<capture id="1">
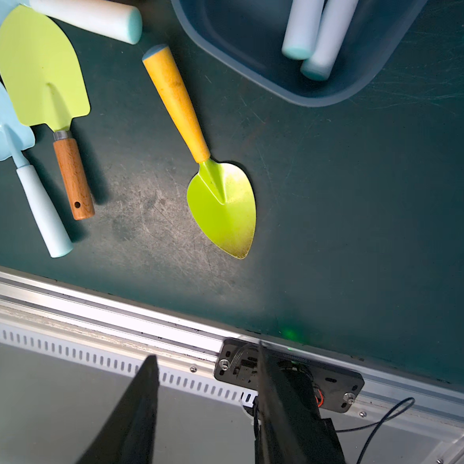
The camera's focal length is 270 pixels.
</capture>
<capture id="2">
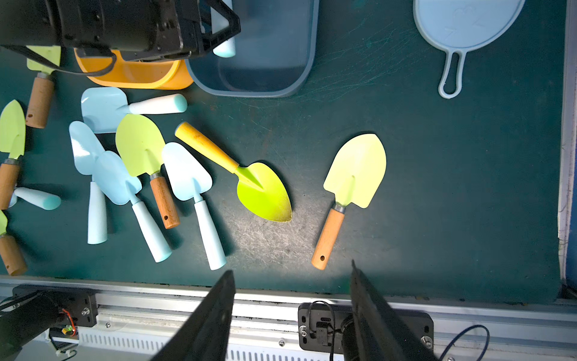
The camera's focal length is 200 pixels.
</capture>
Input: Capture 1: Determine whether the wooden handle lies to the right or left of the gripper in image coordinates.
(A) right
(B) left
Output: (B) left
